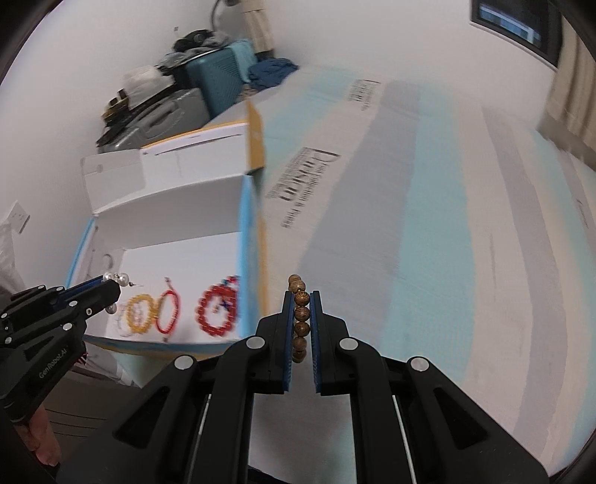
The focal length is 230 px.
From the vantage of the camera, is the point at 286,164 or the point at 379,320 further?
the point at 286,164

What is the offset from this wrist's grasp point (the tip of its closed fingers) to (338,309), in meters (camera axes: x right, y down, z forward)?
(0.046, 0.056, 0.177)

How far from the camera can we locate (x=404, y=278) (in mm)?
325

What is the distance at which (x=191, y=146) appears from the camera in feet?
1.58

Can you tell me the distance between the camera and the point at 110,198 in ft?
1.15

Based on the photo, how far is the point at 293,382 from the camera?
0.25m

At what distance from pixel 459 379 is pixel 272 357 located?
31.2 cm

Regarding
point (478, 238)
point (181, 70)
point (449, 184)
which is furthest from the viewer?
point (181, 70)

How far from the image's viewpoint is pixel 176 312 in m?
0.31

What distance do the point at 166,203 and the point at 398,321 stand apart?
0.40 metres

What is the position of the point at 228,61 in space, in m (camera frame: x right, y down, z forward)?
(-0.333, -0.795, 0.736)

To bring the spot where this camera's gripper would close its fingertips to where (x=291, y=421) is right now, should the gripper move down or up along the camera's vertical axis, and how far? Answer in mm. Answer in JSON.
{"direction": "down", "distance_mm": 189}

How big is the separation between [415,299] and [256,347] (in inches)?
11.62

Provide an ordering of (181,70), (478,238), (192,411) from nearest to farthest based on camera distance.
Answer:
(192,411)
(478,238)
(181,70)

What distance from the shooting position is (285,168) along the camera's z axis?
1.663 ft

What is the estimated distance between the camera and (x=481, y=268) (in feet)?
1.04

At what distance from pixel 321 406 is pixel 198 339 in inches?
7.64

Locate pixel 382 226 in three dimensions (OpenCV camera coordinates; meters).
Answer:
(0.136, -0.028, 0.386)

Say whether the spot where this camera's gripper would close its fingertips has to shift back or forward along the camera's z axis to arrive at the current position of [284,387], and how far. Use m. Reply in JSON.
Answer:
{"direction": "back", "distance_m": 0.063}

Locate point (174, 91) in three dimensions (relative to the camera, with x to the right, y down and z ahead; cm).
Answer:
(-54.6, -63.2, 69.0)

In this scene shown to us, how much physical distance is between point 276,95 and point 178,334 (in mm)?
917

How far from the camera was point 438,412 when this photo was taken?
0.142ft

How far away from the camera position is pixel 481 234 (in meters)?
0.36

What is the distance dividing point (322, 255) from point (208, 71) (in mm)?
888

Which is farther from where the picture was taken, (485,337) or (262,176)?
(262,176)

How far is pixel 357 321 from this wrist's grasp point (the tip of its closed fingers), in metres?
0.19

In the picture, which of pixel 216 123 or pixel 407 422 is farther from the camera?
pixel 216 123
